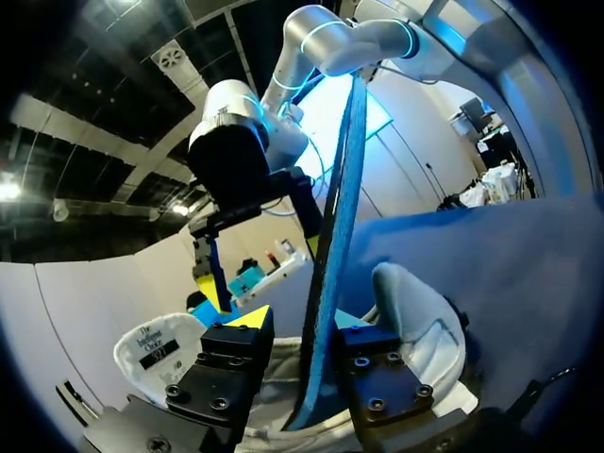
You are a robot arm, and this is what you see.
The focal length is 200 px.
Distance to the spot at pixel [463, 199] exceeds distance to the blue-edged insole at [332, 265] by how much in m?
1.51 m.
How far is the blue-edged insole at [332, 265] to the white shoe at [415, 326] in m?
0.05 m.
Tell me the distance from the viewpoint to the white shoe at [415, 326]. (in m)
0.07 m.
